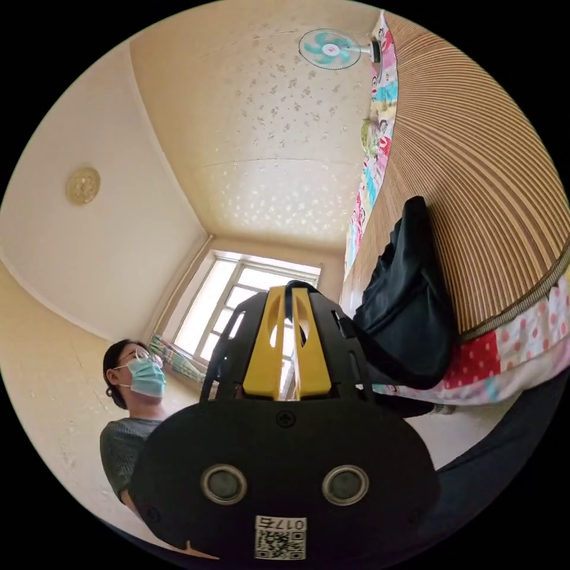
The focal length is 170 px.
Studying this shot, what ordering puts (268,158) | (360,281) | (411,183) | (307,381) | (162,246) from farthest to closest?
1. (162,246)
2. (268,158)
3. (360,281)
4. (411,183)
5. (307,381)

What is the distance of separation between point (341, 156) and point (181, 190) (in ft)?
7.52

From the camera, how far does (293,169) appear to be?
1343 mm

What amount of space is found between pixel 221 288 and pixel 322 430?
2698 millimetres

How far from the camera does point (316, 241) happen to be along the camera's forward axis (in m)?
2.15

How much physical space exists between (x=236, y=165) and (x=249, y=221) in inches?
33.03

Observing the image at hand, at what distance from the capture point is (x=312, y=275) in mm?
2335

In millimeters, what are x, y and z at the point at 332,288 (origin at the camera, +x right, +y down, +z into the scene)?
(603, -35, 2037)

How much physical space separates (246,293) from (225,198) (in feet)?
4.49

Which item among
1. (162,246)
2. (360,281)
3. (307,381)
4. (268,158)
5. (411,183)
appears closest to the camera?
(307,381)

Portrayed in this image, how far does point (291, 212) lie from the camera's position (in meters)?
1.84

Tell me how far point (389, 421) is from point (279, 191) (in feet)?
6.40

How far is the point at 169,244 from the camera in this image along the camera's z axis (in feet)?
7.03

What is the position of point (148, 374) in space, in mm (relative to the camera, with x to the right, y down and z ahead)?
(-526, 323, 470)

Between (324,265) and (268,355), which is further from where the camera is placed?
(324,265)

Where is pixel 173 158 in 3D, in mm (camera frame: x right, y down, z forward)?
(-1445, -1726, 1466)

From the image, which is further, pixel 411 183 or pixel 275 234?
pixel 275 234

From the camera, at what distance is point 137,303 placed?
5.829ft

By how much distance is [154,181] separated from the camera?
1.53 m

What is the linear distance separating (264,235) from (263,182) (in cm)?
86.8

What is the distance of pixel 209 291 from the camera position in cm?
255.5

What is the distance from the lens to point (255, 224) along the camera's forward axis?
2.23m

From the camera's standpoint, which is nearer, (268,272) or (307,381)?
(307,381)
